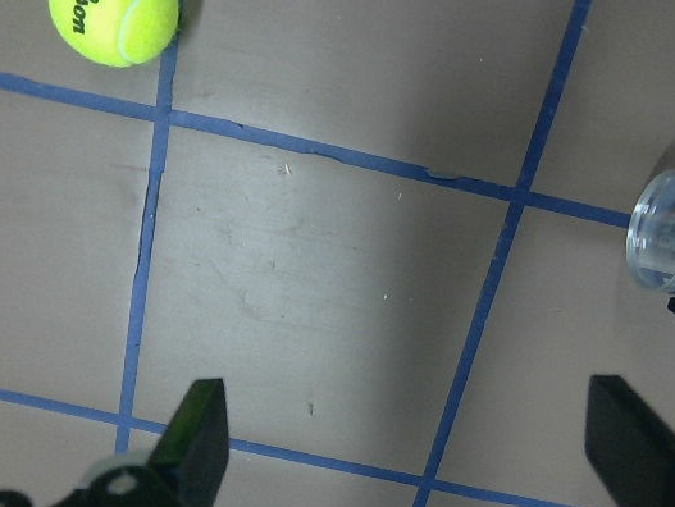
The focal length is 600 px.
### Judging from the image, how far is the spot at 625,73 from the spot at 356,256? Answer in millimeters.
roughly 207 mm

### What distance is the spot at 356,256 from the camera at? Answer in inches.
roughly 16.3 in

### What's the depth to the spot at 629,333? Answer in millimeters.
roughly 421 mm

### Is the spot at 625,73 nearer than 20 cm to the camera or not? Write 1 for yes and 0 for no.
0

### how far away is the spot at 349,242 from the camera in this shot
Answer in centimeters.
roughly 41.0 cm

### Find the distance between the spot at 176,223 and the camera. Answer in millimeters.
roughly 413 mm

